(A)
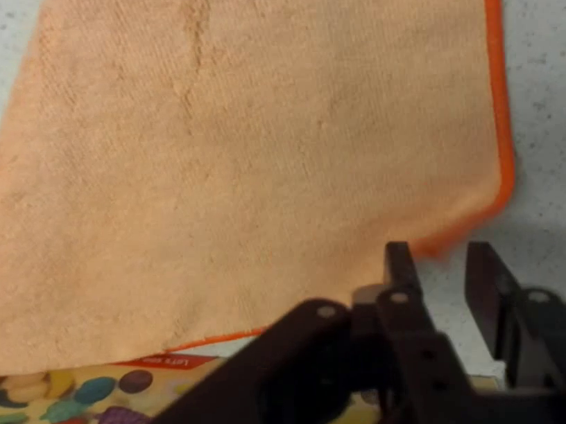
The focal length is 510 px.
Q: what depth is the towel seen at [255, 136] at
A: 218 millimetres.
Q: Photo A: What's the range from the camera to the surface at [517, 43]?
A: 191 millimetres.
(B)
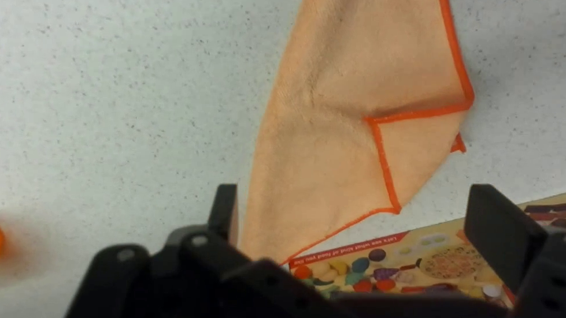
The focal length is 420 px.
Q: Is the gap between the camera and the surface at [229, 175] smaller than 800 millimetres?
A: Yes.
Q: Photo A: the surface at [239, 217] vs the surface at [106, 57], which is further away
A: The surface at [239, 217].
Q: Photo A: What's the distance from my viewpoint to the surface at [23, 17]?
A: 207 millimetres.
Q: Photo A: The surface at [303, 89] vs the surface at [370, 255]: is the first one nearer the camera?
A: Yes.
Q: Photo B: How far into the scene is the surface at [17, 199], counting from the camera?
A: 381 millimetres.
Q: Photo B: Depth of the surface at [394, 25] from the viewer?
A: 304 millimetres.
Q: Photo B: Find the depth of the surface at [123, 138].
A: 350 millimetres.
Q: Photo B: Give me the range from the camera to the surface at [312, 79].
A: 321 millimetres.
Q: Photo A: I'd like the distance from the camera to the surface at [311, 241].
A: 244 millimetres.
